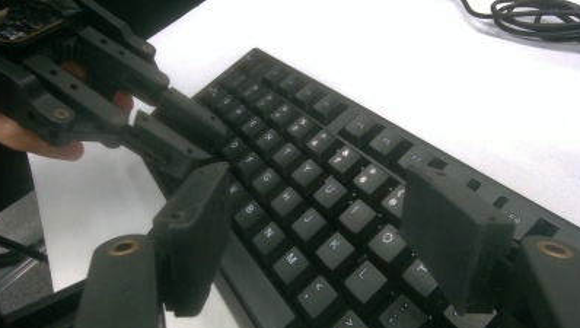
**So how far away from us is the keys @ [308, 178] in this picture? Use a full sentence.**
From the viewpoint of this photo, the keys @ [308, 178] is 17.0 centimeters away.

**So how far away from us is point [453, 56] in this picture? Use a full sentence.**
From the viewpoint of this photo, point [453, 56] is 22.0 centimeters away.

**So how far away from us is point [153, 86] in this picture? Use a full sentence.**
From the viewpoint of this photo, point [153, 86] is 18.4 centimeters away.

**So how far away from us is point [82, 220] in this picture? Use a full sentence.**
From the viewpoint of this photo, point [82, 220] is 23.5 centimeters away.

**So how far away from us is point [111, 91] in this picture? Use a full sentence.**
From the viewpoint of this photo, point [111, 91] is 19.2 centimeters away.

